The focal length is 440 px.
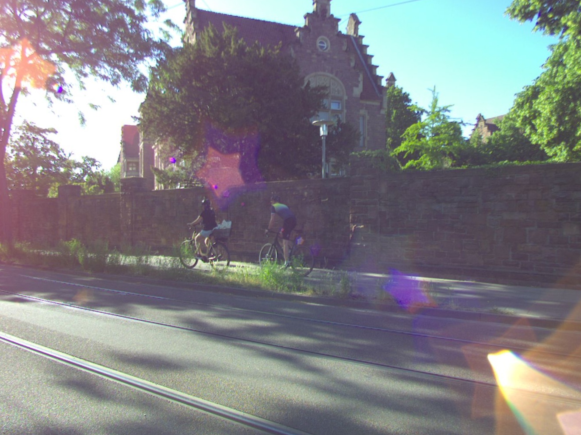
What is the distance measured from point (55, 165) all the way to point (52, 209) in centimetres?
2554

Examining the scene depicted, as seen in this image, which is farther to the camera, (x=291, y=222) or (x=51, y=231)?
(x=51, y=231)

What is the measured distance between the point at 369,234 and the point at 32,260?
10501mm

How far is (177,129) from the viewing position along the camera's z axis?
732 inches

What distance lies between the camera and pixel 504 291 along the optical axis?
813 centimetres

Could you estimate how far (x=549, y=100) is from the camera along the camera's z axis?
15306mm

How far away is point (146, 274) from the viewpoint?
411 inches

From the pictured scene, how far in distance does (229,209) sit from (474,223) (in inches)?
266

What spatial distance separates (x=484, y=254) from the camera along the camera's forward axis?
9.25 metres

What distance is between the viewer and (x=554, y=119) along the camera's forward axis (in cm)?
1534

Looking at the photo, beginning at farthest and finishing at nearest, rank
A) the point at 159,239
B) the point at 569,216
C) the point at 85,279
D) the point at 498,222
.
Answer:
the point at 159,239, the point at 85,279, the point at 498,222, the point at 569,216

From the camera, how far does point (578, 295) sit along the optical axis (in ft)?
25.3

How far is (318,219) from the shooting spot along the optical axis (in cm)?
1138

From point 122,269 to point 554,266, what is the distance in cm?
953

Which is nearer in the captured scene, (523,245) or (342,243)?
(523,245)

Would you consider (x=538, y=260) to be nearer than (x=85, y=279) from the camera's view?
Yes

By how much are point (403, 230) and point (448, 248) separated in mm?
1044

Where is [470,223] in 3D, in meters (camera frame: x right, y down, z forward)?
(3.72, 0.12, 9.39)

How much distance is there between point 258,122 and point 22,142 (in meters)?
36.0

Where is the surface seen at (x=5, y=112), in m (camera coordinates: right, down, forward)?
(-9.52, -3.43, 13.85)

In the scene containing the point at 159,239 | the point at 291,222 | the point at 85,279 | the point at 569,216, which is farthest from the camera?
the point at 159,239

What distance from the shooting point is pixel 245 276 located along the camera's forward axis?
8959 millimetres

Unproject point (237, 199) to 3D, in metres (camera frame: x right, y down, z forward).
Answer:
(-1.59, -0.52, 12.99)
